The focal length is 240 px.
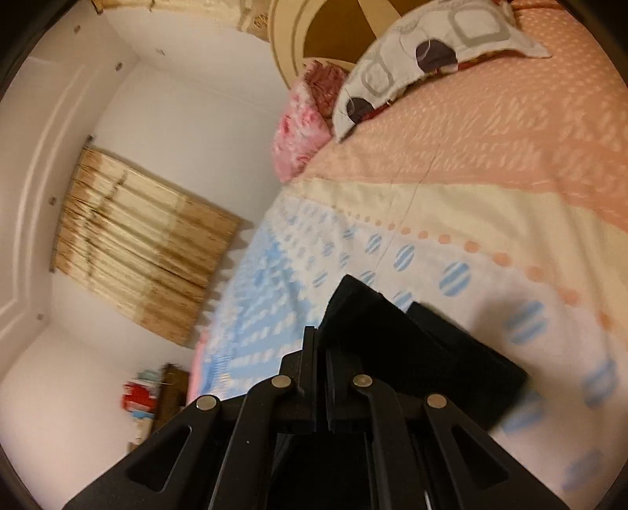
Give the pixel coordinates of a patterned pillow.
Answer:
[424,55]

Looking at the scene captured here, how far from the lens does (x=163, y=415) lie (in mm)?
1620

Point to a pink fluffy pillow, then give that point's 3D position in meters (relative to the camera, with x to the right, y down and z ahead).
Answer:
[302, 126], at (-0.053, -0.560, 0.815)

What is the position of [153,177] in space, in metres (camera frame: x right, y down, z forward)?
(-1.514, -0.868, 1.742)

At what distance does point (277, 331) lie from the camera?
1.411 ft

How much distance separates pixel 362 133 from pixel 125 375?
3338 millimetres

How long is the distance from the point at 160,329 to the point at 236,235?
1303mm

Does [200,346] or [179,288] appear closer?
[200,346]

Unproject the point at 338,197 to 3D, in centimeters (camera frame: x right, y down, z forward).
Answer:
(4.4, -14.7, 46.7)

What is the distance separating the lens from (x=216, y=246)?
2.07 m

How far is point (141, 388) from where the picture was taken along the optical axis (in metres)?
1.95

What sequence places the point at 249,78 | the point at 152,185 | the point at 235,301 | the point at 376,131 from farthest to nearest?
the point at 152,185 > the point at 249,78 > the point at 235,301 > the point at 376,131

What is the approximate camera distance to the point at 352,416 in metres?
0.06

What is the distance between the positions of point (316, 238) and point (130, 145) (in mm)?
2381

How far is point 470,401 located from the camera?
0.11m

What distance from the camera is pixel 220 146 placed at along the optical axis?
1853mm

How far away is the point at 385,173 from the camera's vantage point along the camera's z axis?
34.8cm

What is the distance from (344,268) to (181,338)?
247.7 centimetres

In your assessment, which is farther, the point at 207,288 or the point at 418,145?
the point at 207,288
